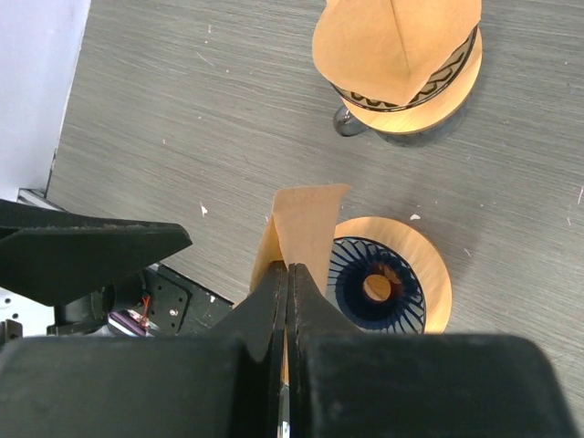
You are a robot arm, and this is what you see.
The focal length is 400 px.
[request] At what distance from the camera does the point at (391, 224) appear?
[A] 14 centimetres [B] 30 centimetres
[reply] B
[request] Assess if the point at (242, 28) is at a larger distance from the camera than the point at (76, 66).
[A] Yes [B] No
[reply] B
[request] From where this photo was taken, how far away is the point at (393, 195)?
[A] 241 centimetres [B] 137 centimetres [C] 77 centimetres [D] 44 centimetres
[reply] D
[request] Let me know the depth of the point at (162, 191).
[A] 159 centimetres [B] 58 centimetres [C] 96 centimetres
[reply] B
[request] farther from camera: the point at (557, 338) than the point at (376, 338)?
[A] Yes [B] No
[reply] A
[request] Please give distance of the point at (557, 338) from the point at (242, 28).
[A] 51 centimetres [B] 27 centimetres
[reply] A
